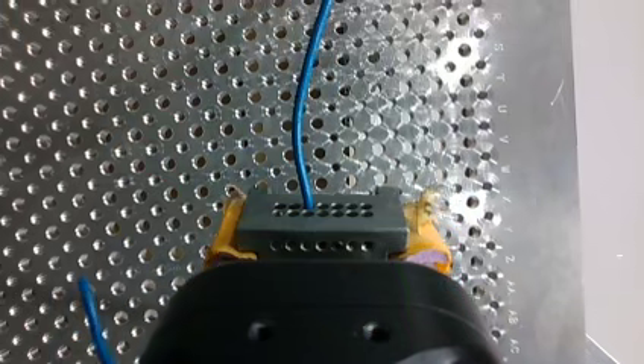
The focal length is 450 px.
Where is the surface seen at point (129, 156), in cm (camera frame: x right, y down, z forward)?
(-12.6, -2.0, 30.2)

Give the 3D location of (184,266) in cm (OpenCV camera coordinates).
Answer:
(-9.1, 5.3, 30.5)

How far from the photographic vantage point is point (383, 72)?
302mm

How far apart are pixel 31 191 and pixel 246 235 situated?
0.832 feet

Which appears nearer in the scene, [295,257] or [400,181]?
[295,257]

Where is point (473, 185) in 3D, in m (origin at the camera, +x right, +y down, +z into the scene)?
(0.103, -0.001, 0.306)

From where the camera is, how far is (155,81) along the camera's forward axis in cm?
30.0

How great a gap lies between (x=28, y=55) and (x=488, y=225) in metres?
0.325

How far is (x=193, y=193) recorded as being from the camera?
0.995 feet

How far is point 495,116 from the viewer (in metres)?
0.305

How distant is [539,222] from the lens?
30.7cm

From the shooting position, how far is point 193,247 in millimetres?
304

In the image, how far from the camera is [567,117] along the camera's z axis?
0.305 metres

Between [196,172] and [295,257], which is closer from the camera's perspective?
[295,257]

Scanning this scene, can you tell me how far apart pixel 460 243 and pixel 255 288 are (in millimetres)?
251

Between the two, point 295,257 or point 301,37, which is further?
point 301,37

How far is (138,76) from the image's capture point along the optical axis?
300 millimetres

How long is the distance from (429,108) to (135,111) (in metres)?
0.194

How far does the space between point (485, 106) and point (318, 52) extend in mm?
117

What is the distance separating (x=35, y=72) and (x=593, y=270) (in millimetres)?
395

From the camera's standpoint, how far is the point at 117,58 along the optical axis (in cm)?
30.0
